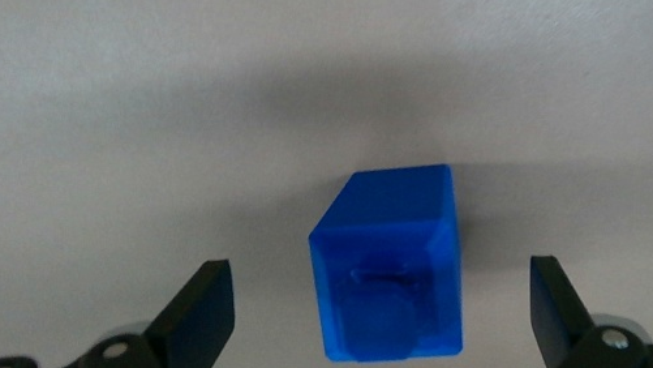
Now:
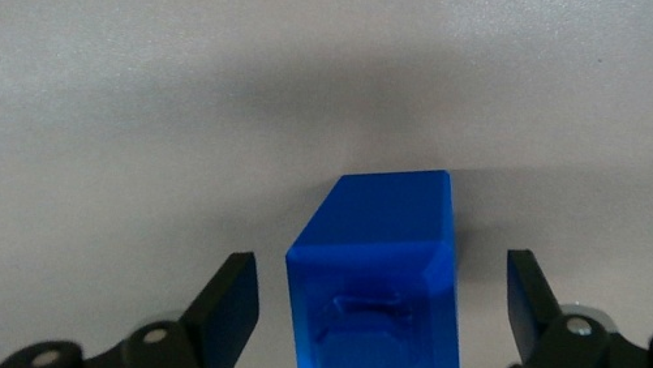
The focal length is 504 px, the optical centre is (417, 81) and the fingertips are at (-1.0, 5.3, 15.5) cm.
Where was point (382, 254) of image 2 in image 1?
[392, 235]
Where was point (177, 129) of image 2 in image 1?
[209, 127]
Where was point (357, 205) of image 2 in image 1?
[370, 195]
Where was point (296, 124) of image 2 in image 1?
[314, 125]
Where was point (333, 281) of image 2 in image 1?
[349, 256]
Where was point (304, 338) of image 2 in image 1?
[326, 303]
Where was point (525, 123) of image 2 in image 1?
[521, 126]
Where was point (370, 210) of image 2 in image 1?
[381, 200]
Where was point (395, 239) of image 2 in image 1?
[403, 223]
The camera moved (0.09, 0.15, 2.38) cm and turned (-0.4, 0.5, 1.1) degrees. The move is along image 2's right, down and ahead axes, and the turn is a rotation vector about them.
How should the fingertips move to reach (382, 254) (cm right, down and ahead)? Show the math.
Same point in image 1: (392, 235)
Lens distortion: small
Without the rotation = (392, 235) rotated by (0.4, -0.5, -1.1) degrees = (391, 232)
Parallax in y = 232 - 254 = -22 px
Pixels from centre = 232 - 81 = 151 px
Depth = (focal length × move down - pixels from centre × move ahead) / parallax = (504 × 0.15 - 151 × 2.38) / (-22) = (75.6 - 359.38) / (-22) = -283.78 / (-22) = 12.9 cm
Right of the camera = (x - centre x) × depth / focal length = (382 - 417) × 12.9 / 504 = -0.9 cm
Down from the camera = (y - centre y) × depth / focal length = (254 - 81) × 12.9 / 504 = 4.4 cm
From the fingertips = (right, down, depth) - fingertips = (-0.9, 4.4, 12.9) - (-1.0, 5.3, 15.5) = (0.1, -0.9, -2.6) cm
If I closed now, would that point be between the fingertips? maybe
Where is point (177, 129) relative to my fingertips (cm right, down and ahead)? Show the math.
Same point in image 1: (209, 127)
Lens distortion: small
Without the rotation = (209, 127) rotated by (0.4, -0.5, -1.1) degrees = (205, 128)
Parallax in x = 205 - 177 = 28 px
Pixels from centre = 205 - 417 = -212 px
Depth = (focal length × move right - pixels from centre × move ahead) / parallax = (504 × 0.09 - (-212) × 2.38) / 28 = (45.36 - (-504.56)) / 28 = 549.92 / 28 = 19.6 cm
Right of the camera = (x - centre x) × depth / focal length = (177 - 417) × 19.6 / 504 = -9.3 cm
Down from the camera = (y - centre y) × depth / focal length = (129 - 81) × 19.6 / 504 = 1.9 cm
From the fingertips = (right, down, depth) - fingertips = (-9.3, 1.9, 19.6) - (-1.0, 5.3, 15.5) = (-8.3, -3.4, 4.1) cm
If I closed now, would that point be between the fingertips? no
